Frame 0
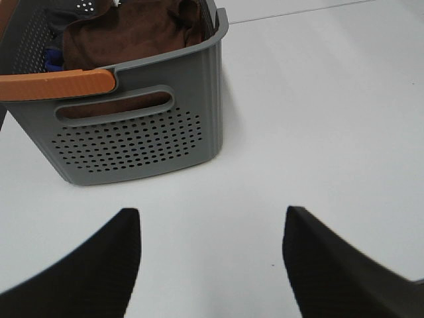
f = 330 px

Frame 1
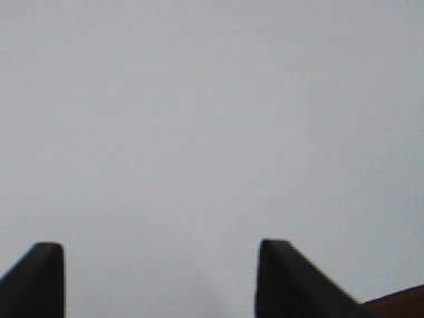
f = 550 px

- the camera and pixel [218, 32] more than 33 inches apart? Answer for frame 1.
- No
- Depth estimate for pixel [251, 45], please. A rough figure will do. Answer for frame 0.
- ~26 inches
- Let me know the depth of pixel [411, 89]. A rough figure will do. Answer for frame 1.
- ~17 inches
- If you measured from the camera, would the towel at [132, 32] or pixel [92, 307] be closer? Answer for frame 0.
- Pixel [92, 307]
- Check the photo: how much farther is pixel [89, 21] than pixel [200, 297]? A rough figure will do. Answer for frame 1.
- ~9 inches
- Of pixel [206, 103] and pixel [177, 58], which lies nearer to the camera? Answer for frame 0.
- Pixel [177, 58]
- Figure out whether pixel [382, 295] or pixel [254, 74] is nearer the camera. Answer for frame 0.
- Pixel [382, 295]
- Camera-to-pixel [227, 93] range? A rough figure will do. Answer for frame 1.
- ~16 inches
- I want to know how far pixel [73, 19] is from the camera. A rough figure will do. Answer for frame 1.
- ~20 inches
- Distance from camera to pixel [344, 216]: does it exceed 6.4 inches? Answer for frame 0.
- Yes
